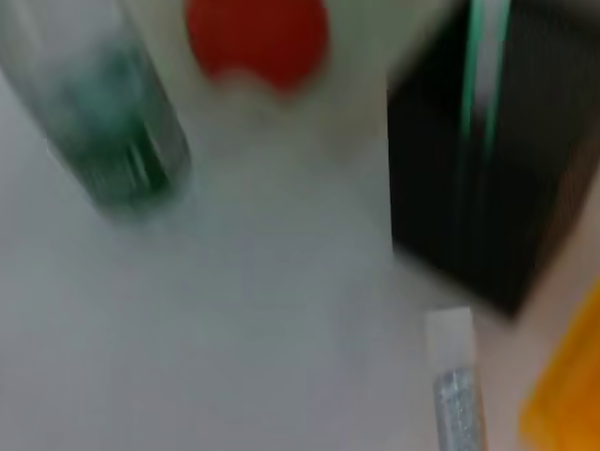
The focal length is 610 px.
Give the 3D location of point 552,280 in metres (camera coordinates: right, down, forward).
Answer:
(0.119, 0.026, 0.291)

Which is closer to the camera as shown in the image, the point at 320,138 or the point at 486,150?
the point at 486,150

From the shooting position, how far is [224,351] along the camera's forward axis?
29.7 cm

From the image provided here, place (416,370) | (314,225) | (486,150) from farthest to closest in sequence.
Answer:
(314,225)
(416,370)
(486,150)

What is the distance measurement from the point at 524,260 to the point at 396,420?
0.294 feet

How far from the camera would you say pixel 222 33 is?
0.343 metres

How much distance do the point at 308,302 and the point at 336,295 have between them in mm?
14

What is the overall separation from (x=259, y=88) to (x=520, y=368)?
8.14 inches

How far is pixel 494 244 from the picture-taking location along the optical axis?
255mm

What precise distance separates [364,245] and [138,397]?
13.0cm

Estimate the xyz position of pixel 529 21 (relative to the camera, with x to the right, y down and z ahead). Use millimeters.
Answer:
(93, -83, 251)

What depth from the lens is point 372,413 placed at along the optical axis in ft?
0.901

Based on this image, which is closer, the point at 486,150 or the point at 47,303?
the point at 486,150

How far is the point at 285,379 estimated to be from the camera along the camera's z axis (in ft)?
0.941

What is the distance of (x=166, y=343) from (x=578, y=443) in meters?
0.185

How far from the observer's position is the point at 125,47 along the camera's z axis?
0.267 metres

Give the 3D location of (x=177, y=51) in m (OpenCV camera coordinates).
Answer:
(-0.075, -0.107, 0.383)

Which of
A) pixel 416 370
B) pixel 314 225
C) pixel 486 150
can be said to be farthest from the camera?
pixel 314 225

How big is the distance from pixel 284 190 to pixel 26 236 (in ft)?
0.464

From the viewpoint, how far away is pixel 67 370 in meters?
0.304

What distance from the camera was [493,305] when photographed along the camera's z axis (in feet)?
0.937

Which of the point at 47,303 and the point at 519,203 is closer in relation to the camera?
the point at 519,203

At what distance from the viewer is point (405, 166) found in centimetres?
26.2
